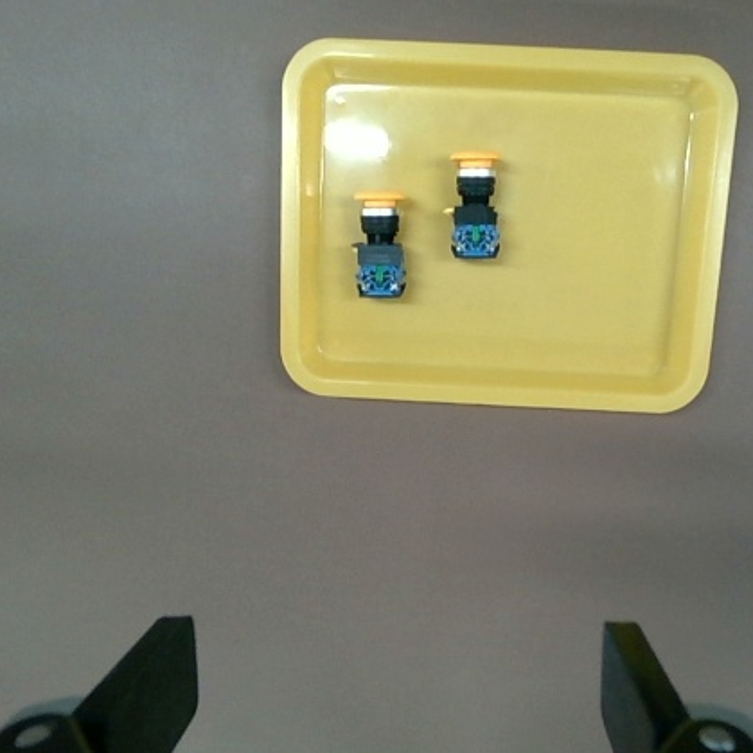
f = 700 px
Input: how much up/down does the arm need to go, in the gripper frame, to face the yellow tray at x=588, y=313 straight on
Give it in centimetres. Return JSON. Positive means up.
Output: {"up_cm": 7.0}
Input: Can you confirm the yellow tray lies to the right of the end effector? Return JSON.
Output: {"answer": true}
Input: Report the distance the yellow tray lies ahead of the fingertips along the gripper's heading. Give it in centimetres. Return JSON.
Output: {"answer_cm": 40.7}
